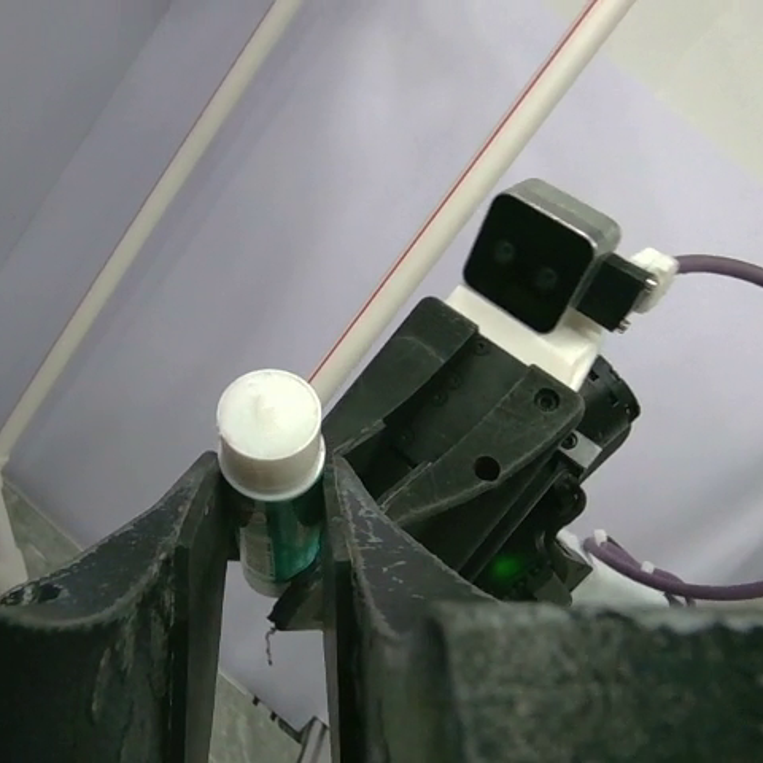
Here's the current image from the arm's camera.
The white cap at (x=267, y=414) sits 29 mm from the gripper's fingertips.
